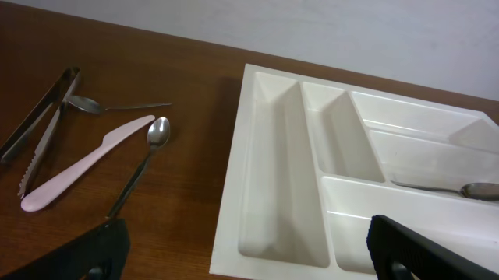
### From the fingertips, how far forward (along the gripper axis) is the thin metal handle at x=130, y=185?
0.145 m ahead.

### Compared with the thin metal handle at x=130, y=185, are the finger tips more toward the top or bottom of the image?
The finger tips are nearer the bottom of the image than the thin metal handle at x=130, y=185.

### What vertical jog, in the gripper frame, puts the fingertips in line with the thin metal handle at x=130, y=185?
Move the gripper 0.086 m down.

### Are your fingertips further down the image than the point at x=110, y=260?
No.

